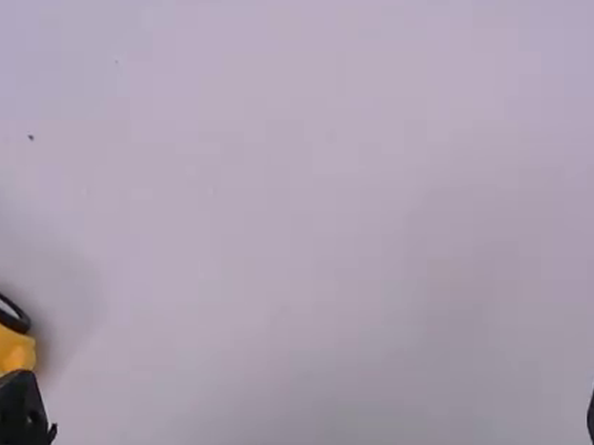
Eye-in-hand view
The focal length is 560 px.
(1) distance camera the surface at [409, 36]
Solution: 245 millimetres
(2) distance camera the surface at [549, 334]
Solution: 207 millimetres
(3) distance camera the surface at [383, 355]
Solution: 206 millimetres
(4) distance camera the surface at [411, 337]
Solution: 207 millimetres
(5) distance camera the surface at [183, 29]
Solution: 247 millimetres
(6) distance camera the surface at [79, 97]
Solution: 238 millimetres
